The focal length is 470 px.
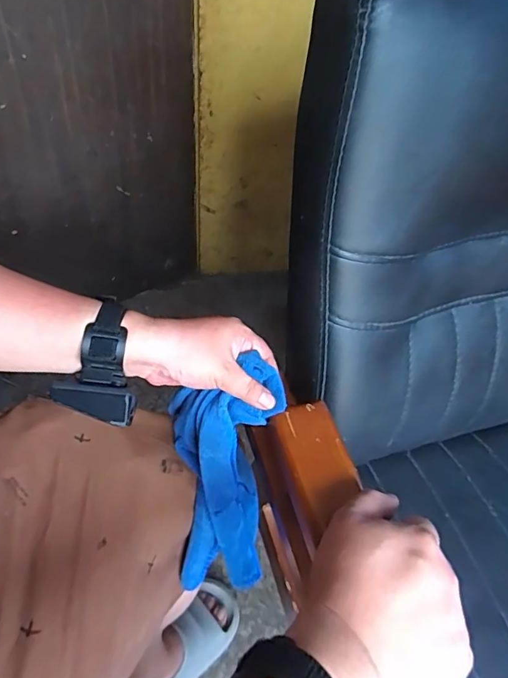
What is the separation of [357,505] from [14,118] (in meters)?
0.865

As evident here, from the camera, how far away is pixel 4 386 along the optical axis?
0.695m

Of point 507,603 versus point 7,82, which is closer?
point 507,603

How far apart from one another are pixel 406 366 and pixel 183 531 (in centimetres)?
29.1

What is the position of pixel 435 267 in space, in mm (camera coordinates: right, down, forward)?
(181, -84, 483)

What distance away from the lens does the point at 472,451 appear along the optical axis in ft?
2.430

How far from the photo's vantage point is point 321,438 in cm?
43.7

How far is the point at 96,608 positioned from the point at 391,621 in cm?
24.9

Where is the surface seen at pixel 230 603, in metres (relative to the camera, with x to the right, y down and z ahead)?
(-0.053, 0.445, 0.976)

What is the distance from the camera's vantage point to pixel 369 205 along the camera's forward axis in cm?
37.7

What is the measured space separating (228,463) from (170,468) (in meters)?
0.087

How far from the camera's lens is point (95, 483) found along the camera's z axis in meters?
0.469

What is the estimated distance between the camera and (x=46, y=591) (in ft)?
1.354

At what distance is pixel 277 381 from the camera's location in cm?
43.9

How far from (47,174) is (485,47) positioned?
0.853 m

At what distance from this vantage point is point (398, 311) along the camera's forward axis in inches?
18.46

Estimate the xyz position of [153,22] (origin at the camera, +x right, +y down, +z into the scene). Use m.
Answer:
(-0.203, -0.644, 0.804)

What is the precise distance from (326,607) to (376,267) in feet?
0.816

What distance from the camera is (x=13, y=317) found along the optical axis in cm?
37.1
